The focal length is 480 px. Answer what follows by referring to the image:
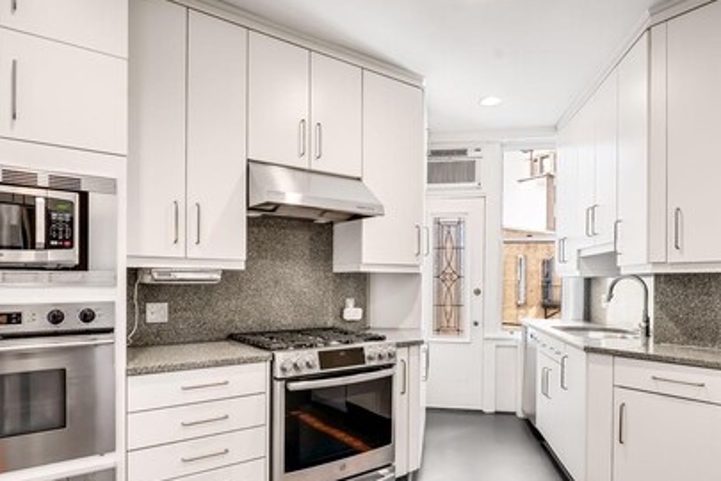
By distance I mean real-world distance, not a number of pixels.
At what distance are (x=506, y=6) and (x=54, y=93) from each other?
7.39 feet

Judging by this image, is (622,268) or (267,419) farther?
(622,268)

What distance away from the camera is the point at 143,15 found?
2.35 m

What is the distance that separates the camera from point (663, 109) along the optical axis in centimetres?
278

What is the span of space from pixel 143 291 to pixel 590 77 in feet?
11.0

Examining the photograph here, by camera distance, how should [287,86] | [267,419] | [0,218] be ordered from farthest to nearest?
[287,86]
[267,419]
[0,218]

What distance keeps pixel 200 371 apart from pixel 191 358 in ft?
0.27

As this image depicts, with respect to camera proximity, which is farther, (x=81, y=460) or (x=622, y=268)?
(x=622, y=268)

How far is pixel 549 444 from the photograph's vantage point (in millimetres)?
3473

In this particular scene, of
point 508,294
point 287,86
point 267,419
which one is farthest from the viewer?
point 508,294

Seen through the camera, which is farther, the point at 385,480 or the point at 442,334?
the point at 442,334

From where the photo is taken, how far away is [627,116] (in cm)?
309

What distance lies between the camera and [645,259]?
2776 mm

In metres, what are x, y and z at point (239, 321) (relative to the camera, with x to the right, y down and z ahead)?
(-0.75, 0.51, 2.88)

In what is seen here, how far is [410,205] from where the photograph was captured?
3.33 metres

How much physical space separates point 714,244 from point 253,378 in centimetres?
241

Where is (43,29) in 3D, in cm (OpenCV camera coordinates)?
(-121, -79, 185)

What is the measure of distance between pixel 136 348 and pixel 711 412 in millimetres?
2816

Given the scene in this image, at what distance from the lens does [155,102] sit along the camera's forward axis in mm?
2354

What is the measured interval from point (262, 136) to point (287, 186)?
0.33 m

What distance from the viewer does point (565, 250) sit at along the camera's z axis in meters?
4.19

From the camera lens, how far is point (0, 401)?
1.64m

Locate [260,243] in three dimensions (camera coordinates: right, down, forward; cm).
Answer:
(-64, 3, 303)
